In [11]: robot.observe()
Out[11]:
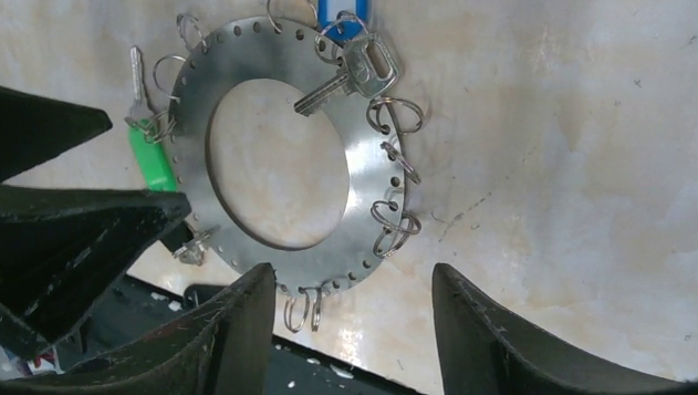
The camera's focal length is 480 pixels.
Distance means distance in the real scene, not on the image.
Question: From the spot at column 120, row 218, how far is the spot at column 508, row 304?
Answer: 163 mm

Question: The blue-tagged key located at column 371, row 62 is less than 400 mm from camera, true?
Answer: yes

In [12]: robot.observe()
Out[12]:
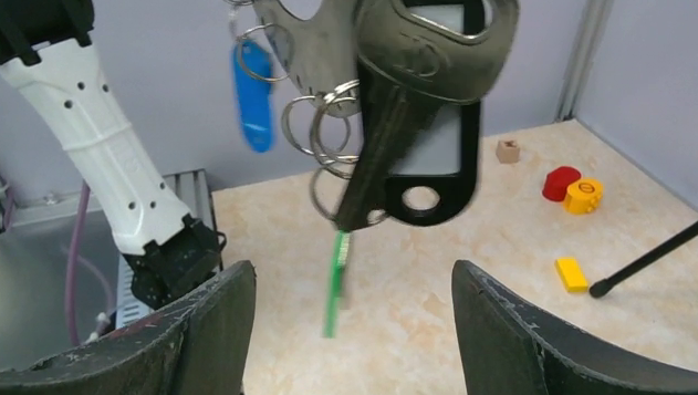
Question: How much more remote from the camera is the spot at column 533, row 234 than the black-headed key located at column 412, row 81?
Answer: 597 mm

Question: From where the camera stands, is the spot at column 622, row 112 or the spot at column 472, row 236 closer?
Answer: the spot at column 472, row 236

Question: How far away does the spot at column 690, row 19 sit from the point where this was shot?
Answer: 700 mm

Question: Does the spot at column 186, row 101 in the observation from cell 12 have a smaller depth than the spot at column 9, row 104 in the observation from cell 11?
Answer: no

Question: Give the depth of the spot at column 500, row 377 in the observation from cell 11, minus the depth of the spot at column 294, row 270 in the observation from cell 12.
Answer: -570 mm

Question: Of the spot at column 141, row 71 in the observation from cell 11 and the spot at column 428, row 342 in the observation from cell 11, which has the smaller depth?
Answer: the spot at column 428, row 342 in the observation from cell 11

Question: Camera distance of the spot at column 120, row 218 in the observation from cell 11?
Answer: 194 mm

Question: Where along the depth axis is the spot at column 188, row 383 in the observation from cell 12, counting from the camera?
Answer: 90 mm

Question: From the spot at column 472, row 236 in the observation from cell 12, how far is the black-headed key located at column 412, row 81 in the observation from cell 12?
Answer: 626 mm

